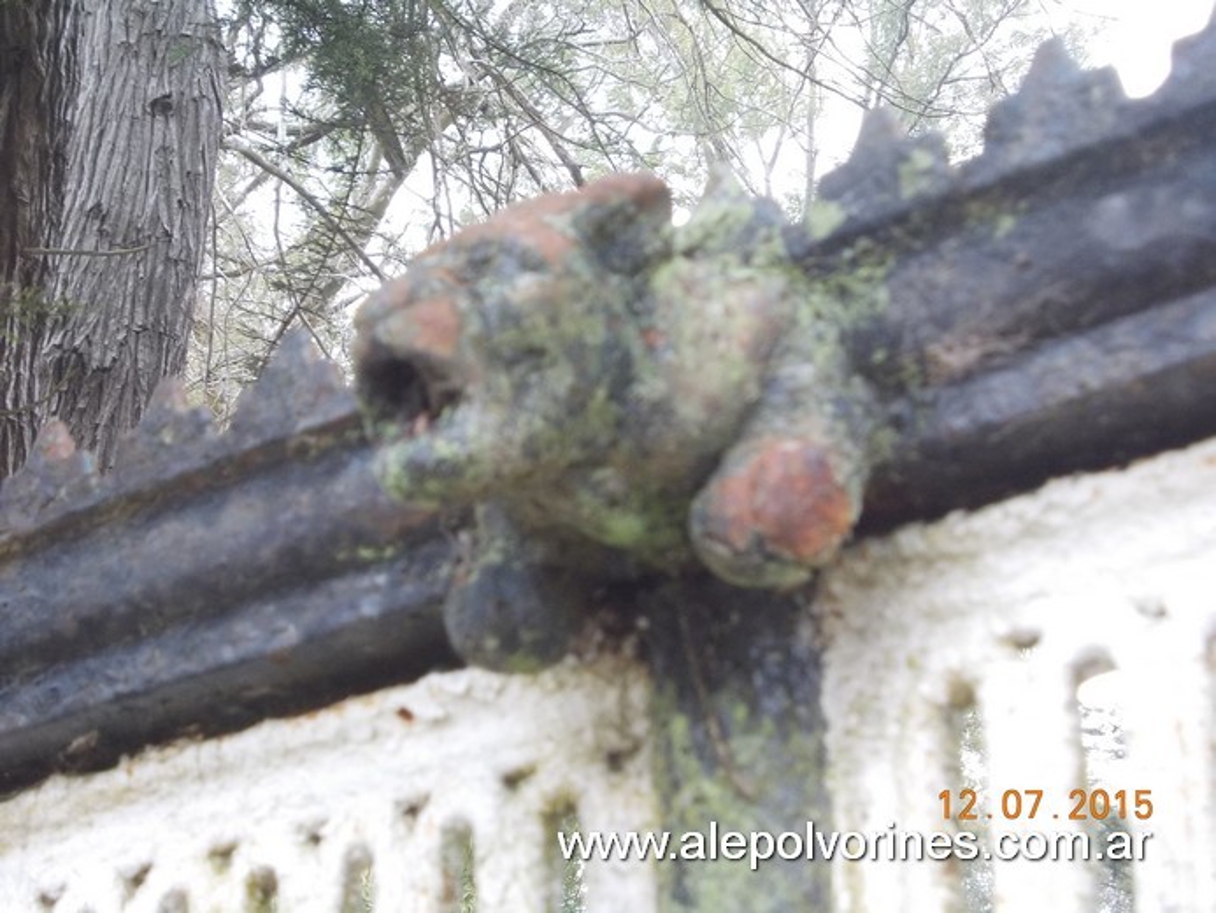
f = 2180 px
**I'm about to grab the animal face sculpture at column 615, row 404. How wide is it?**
16.1 cm.

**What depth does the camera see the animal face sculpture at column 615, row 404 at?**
74.0 cm.

